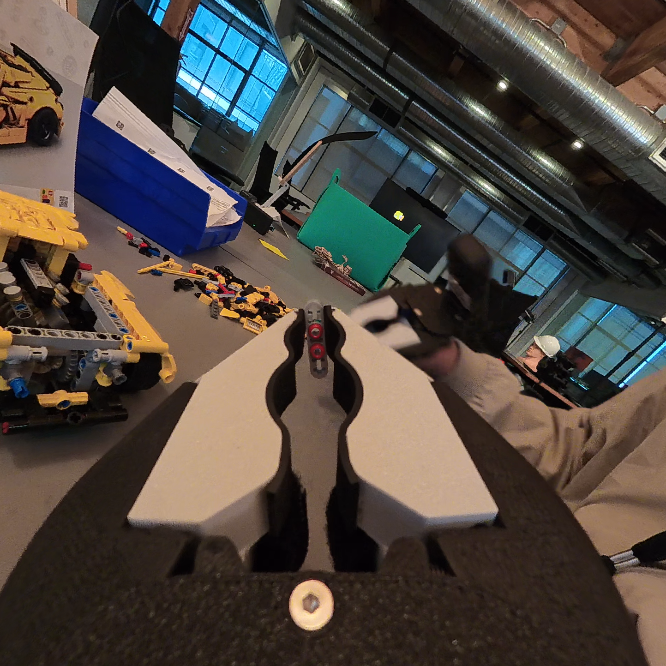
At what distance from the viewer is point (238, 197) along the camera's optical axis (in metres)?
0.691

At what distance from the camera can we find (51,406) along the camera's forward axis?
0.189 meters

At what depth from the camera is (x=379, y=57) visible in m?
4.902

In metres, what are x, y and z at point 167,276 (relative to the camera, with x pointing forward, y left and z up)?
(0.456, 0.207, 0.067)

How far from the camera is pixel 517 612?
4.9cm

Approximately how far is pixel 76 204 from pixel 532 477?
58.4cm

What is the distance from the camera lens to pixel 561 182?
4742 mm

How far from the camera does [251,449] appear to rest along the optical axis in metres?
0.075

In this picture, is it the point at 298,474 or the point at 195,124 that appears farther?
the point at 195,124

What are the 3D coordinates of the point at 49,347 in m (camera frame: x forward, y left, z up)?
(0.183, 0.145, -0.008)

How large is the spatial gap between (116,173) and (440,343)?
1.556ft

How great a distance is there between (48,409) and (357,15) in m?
5.958

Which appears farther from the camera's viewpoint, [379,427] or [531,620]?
[379,427]

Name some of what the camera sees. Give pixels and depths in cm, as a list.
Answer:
- small grey beam (316, 342): 13.7 cm
- green folded screen (349, 227): 147.9 cm
- blue bin (150, 186): 50.0 cm

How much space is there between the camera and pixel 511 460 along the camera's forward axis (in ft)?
0.249

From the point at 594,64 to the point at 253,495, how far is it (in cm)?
483.5

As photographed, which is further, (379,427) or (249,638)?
(379,427)

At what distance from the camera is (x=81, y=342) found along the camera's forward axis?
0.637 feet
